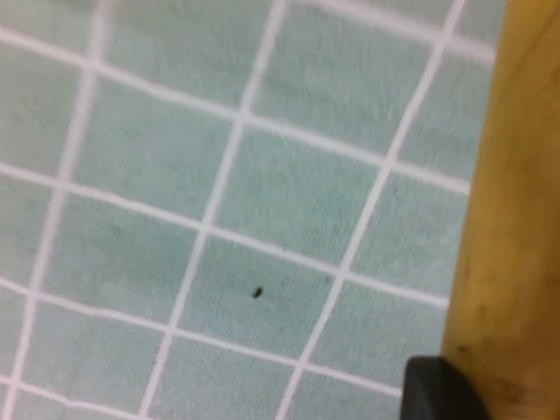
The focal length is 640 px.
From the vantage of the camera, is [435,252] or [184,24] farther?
[435,252]

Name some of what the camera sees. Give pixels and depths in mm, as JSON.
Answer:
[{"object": "brush handle", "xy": [522, 221], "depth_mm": 108}]

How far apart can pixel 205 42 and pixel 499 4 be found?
0.09 meters

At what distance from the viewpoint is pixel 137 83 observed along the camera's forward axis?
7.78 inches

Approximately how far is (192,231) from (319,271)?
4.5 cm

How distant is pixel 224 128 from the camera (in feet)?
0.66

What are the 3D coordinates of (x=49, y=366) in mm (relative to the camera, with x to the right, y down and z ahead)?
(-83, 56, 228)

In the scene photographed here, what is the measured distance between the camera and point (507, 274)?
0.11m

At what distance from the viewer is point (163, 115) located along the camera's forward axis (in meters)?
0.20

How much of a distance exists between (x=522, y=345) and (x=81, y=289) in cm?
15.4

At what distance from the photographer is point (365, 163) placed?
20.6 cm

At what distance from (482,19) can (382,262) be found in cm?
8.0

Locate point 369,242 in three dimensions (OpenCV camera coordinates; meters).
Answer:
(0.030, 0.011, 0.215)

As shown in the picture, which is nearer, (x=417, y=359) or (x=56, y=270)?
(x=417, y=359)

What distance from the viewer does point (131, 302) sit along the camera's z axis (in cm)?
22.0

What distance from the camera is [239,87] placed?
19.8cm

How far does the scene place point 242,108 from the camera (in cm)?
20.0

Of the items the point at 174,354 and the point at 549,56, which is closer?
the point at 549,56
